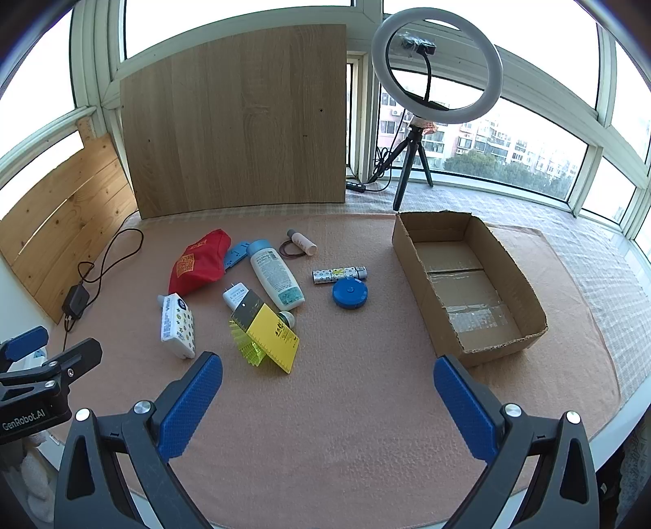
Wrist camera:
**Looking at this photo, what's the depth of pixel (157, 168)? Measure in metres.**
0.459 metres

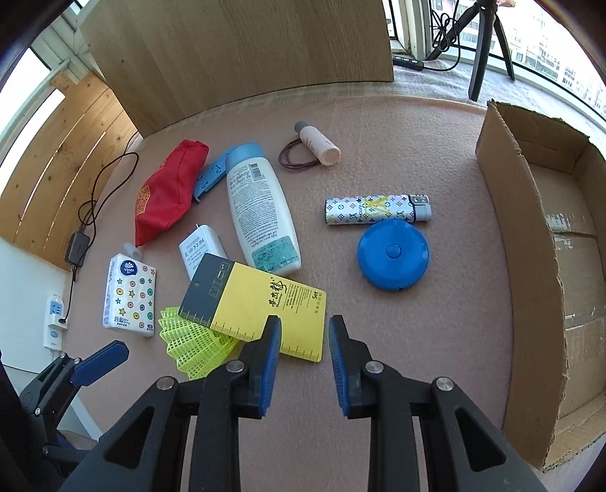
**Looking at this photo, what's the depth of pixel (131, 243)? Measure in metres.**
0.260 metres

